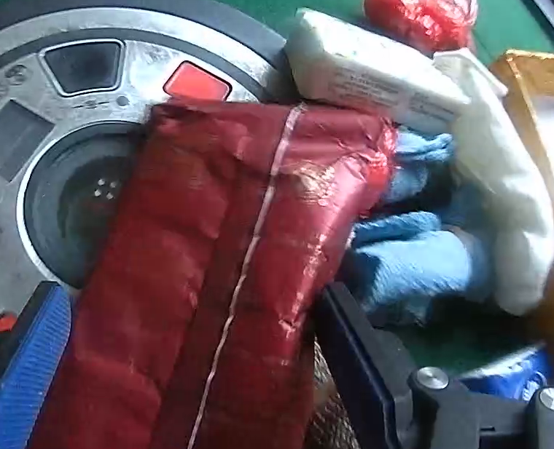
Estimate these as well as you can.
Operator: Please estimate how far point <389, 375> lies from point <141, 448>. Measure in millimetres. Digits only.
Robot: 61
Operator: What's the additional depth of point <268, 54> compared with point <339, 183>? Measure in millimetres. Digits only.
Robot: 63
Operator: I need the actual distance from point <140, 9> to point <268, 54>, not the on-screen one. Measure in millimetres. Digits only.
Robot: 62
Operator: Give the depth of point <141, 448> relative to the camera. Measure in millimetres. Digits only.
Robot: 98
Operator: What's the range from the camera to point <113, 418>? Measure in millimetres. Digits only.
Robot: 100
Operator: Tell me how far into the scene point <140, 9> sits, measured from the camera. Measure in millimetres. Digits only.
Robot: 177
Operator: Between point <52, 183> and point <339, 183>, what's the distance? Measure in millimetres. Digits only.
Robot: 95
